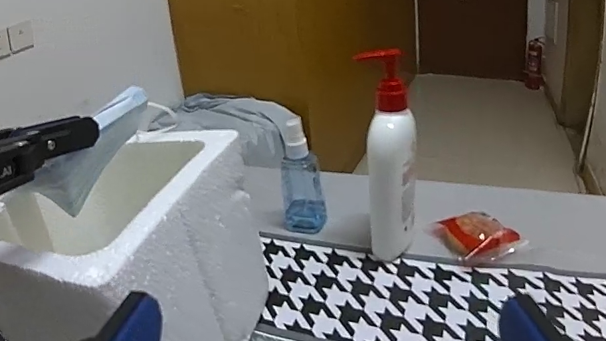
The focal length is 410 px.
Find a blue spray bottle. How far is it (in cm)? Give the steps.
Location: (300, 174)
Edge pixels: (297, 116), (306, 233)
Size in pixels = sqrt((306 - 297)^2 + (233 - 116)^2) = 117 px
True size: about 13.2 cm
Depth = focal length * true size / size in pixels = 410 * 13.2 / 117 = 46.3 cm
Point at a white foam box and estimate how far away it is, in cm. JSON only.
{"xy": [163, 225], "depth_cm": 20.1}
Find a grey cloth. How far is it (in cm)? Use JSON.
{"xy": [260, 120], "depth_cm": 142.5}
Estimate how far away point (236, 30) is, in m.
1.47
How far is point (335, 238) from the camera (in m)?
0.44
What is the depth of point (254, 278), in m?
0.33
